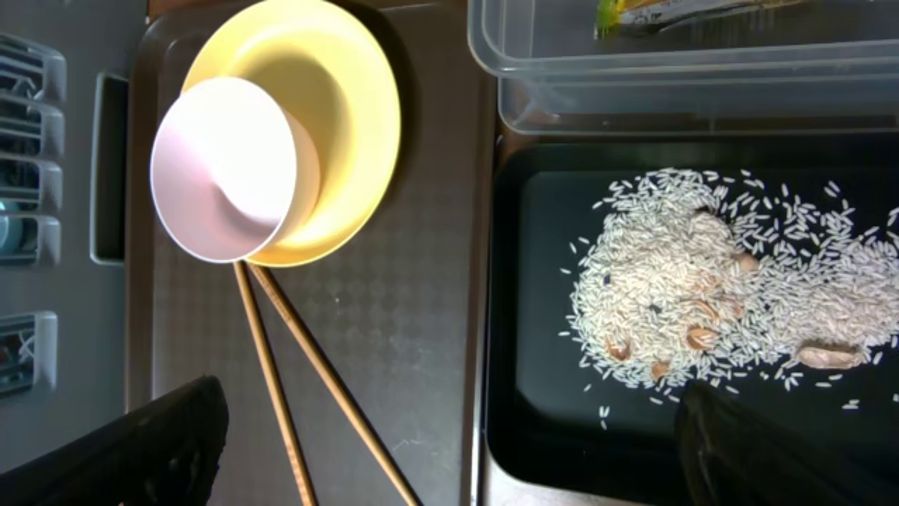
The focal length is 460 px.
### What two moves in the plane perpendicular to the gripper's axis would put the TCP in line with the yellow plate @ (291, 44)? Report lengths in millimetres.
112 millimeters to the left; 71 millimeters up

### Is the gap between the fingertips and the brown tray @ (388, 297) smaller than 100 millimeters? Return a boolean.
false

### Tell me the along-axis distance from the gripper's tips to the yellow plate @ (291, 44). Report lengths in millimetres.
285 millimeters

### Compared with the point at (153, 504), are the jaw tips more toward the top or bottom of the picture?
top

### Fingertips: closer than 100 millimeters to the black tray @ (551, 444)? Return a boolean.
false

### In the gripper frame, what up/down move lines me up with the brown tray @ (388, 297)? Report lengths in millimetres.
89 millimeters down

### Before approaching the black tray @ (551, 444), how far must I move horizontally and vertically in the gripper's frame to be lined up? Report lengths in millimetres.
65 millimeters to the right; 155 millimeters down

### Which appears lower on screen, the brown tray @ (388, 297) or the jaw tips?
the jaw tips

